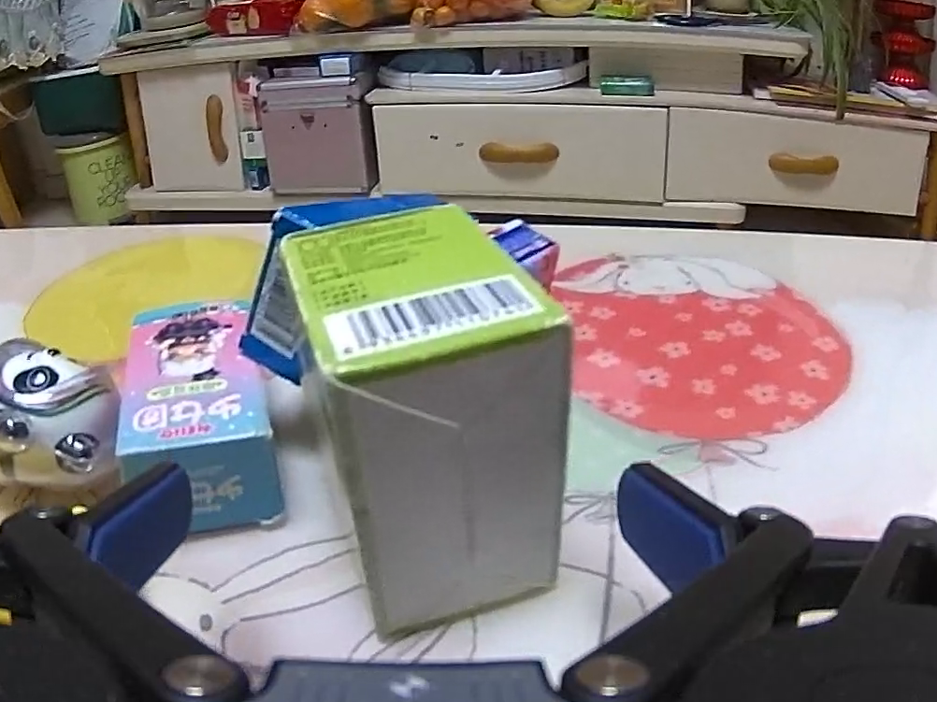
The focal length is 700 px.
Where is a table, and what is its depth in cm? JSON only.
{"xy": [927, 401], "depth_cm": 20.1}
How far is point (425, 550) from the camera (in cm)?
14.4
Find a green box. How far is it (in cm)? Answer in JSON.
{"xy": [445, 401], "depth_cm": 12.7}
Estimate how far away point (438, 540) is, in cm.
14.4
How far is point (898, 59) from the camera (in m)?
1.060
